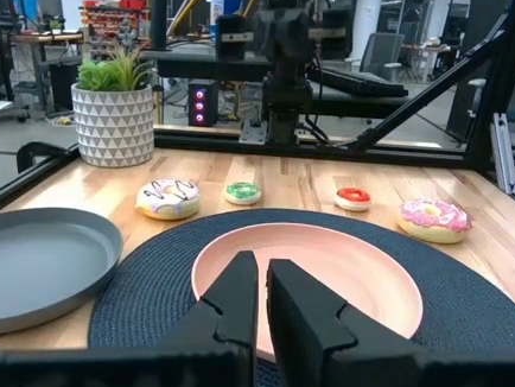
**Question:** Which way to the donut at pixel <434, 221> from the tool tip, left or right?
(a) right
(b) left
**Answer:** (a) right

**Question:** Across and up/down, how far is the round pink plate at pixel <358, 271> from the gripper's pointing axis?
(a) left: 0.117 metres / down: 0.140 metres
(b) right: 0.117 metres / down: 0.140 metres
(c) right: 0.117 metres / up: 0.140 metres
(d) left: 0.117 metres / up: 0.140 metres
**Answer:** (b) right: 0.117 metres / down: 0.140 metres

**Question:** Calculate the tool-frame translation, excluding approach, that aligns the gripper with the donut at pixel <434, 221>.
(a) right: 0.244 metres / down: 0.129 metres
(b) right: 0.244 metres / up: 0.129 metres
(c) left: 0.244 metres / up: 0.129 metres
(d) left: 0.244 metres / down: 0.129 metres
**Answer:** (a) right: 0.244 metres / down: 0.129 metres

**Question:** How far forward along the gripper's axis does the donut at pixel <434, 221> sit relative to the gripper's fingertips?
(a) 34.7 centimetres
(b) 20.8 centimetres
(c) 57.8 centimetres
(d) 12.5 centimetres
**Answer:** (a) 34.7 centimetres

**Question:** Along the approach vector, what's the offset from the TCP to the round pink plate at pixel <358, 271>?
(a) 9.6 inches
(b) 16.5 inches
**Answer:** (a) 9.6 inches

